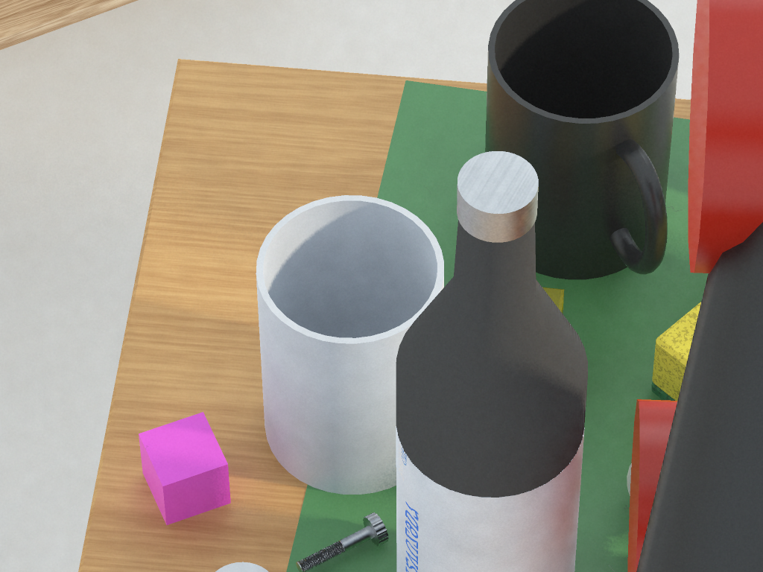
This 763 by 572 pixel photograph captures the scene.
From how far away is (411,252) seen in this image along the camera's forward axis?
1.531 metres

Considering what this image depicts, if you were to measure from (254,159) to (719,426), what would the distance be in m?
0.741

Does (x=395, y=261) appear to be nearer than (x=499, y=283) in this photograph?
No

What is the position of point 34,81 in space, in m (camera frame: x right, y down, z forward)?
(-0.288, -0.170, 2.888)

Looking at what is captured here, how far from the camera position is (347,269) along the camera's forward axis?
1559 millimetres

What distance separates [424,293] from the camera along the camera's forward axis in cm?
154.2

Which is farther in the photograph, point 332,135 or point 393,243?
point 332,135

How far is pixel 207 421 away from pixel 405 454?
0.587 ft

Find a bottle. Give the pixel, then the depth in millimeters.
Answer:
[490, 398], 1341 millimeters

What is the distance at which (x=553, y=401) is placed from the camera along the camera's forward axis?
1.352 meters

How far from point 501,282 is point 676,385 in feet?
0.935

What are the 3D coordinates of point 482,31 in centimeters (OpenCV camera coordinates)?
(8.5, -21.3, 291.9)

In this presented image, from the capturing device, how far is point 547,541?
4.658ft

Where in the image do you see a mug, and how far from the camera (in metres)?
(340, 294), 1.573 metres

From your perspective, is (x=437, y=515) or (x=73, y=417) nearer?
(x=437, y=515)

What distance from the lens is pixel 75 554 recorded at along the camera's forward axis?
2.602 meters

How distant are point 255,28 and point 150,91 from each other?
110 mm

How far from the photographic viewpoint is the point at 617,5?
1.602 metres

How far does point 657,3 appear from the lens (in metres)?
2.937
